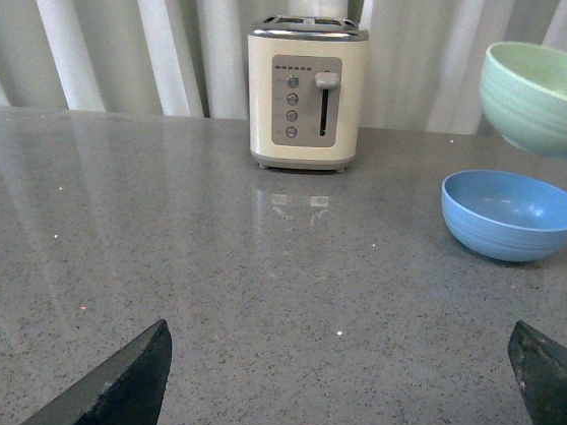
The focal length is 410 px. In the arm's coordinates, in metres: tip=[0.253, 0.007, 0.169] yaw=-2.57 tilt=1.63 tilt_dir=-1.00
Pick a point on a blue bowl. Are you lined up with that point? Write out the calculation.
Blue bowl: pixel (509, 216)
Where the gripper would land, going straight down: below the picture
Error right in the picture ≈ 0.232 m
Error up in the picture ≈ 0.338 m
Picture right, in the arm's axes = (cos(yaw), sin(yaw)) = (cos(-2.57), sin(-2.57)) = (-0.841, -0.541)
Picture up, in the arm's axes = (-sin(yaw), cos(yaw)) = (0.541, -0.841)
Move = error right * picture right + error up * picture up = 0.232 * (-0.841, -0.541) + 0.338 * (0.541, -0.841) = (-0.012, -0.410) m
Target = tip + move = (0.253, 0.007) + (-0.012, -0.410) = (0.241, -0.403) m
Distance to move = sqrt((-0.012)^2 + (-0.410)^2) = 0.410 m
Lined up (within 0.02 m)? 0.410 >= 0.02, so no
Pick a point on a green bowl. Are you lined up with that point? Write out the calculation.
Green bowl: pixel (546, 102)
Where the gripper would land, going straight down: below the picture
Error right in the picture ≈ 0.174 m
Error up in the picture ≈ 0.232 m
Picture right, in the arm's axes = (cos(yaw), sin(yaw)) = (cos(-2.57), sin(-2.57)) = (-0.841, -0.541)
Picture up, in the arm's axes = (-sin(yaw), cos(yaw)) = (0.541, -0.841)
Move = error right * picture right + error up * picture up = 0.174 * (-0.841, -0.541) + 0.232 * (0.541, -0.841) = (-0.021, -0.289) m
Target = tip + move = (0.253, 0.007) + (-0.021, -0.289) = (0.232, -0.282) m
Distance to move = sqrt((-0.021)^2 + (-0.289)^2) = 0.290 m
Lined up (within 0.02 m)? 0.290 >= 0.02, so no
